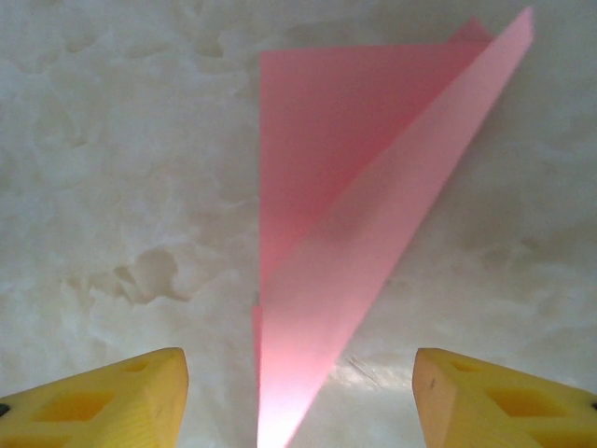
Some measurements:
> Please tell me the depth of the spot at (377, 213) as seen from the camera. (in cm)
Depth: 13.6 centimeters.
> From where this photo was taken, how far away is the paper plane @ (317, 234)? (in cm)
14.2 centimeters.
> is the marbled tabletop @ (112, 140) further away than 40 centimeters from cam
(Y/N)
N
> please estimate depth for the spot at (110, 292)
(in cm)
19.2 centimeters or so.
